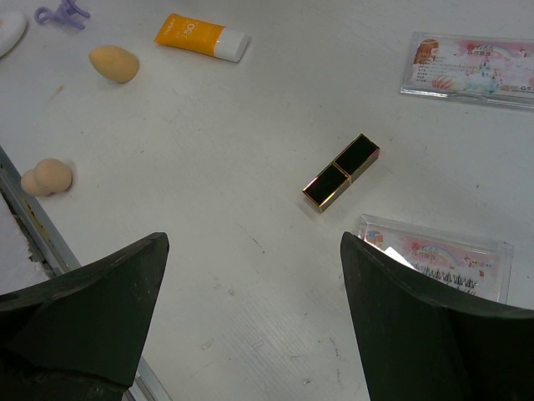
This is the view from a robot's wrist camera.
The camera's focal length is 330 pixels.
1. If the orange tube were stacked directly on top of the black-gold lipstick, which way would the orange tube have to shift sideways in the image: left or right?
right
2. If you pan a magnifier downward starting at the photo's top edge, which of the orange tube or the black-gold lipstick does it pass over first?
the orange tube
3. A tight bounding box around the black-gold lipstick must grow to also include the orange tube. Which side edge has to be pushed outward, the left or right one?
left
